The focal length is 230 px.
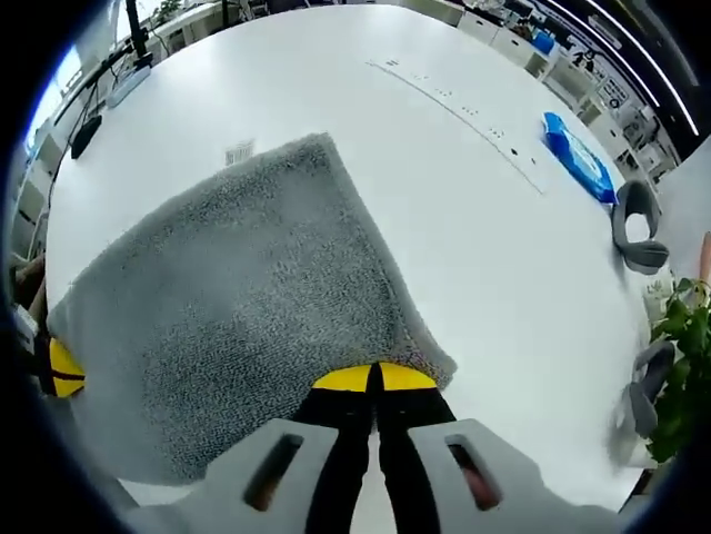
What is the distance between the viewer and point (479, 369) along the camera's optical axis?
0.13 m

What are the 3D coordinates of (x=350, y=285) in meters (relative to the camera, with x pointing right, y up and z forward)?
(-0.009, -0.013, 0.125)

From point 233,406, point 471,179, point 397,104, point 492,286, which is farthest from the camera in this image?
point 397,104

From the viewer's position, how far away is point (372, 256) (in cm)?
13.2

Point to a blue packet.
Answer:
(578, 156)

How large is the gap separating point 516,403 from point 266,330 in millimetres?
178

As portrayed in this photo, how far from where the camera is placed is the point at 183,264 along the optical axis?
11.0 centimetres

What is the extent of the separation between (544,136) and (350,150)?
329 mm

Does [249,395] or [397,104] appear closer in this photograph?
[249,395]

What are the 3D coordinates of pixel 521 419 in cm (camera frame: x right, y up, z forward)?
(11.9, -12.3, 12.0)

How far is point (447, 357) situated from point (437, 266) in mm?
59

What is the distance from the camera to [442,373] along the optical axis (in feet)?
0.40

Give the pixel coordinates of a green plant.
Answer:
[683, 367]

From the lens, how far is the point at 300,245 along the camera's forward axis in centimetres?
12.7

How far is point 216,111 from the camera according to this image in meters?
0.17

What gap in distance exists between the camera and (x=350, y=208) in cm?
14.0

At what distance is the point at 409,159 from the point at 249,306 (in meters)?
0.16

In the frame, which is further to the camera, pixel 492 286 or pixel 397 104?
pixel 397 104

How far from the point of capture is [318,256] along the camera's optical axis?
0.416ft
